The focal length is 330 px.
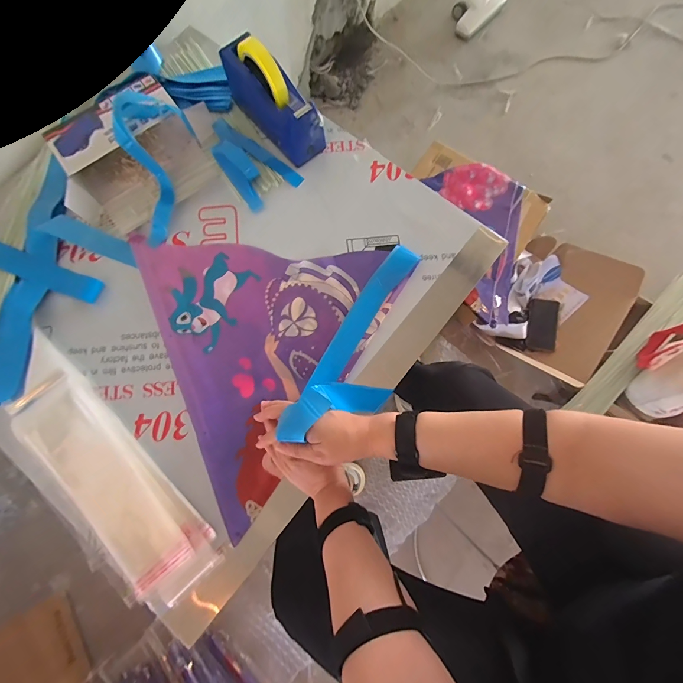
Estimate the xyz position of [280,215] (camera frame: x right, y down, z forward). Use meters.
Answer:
(-0.111, -0.228, 0.604)

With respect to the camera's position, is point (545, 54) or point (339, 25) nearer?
point (339, 25)

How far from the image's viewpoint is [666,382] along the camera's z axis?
2.370 feet

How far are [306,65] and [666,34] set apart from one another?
123.3cm

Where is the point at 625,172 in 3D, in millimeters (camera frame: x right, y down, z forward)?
(924, -548, 1085)

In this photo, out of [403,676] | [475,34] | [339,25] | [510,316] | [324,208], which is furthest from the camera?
[475,34]

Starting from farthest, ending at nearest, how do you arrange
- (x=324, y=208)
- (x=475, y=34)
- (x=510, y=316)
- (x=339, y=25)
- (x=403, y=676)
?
1. (x=475, y=34)
2. (x=339, y=25)
3. (x=510, y=316)
4. (x=324, y=208)
5. (x=403, y=676)

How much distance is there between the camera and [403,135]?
46.29 inches

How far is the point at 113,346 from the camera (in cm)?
55.2

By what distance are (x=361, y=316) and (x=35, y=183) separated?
0.644 meters

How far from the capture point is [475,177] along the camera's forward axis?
0.937 m

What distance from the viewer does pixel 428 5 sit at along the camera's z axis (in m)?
1.245

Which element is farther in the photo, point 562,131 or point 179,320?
point 562,131

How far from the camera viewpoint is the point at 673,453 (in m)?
0.245

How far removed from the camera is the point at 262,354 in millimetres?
544

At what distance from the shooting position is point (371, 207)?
23.79 inches

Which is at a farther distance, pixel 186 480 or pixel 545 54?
pixel 545 54

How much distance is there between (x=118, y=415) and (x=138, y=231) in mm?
319

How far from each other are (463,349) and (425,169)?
0.524 m

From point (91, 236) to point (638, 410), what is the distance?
4.232 ft

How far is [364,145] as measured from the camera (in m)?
0.629

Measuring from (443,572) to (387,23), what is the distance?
1.739 metres

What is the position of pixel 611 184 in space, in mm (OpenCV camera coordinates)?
(874, -509, 1081)
